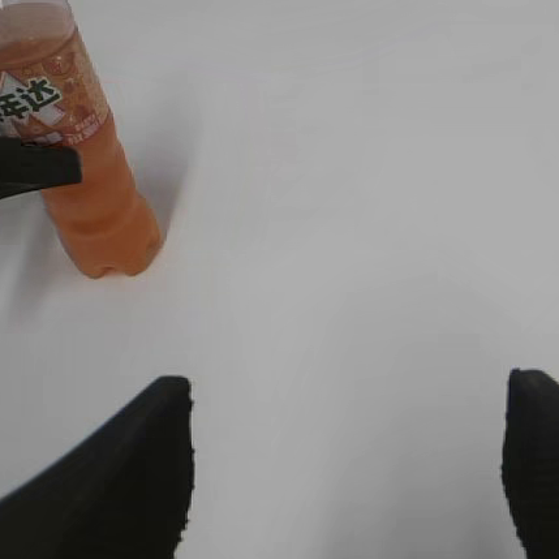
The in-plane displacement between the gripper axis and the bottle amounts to 16.1cm to the left and 4.9cm up.
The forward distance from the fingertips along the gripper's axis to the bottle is 24.9cm.
